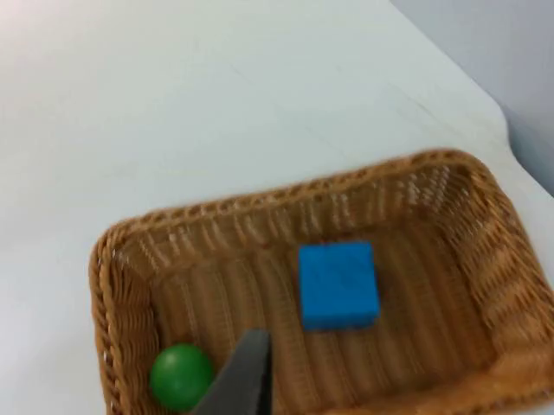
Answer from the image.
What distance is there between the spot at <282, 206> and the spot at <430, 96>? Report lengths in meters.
0.192
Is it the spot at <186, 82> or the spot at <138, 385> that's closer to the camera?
spot at <138, 385>
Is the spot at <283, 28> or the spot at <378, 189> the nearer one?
spot at <378, 189>
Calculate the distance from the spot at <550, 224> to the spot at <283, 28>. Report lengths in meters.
0.298
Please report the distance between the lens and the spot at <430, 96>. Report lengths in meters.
0.485
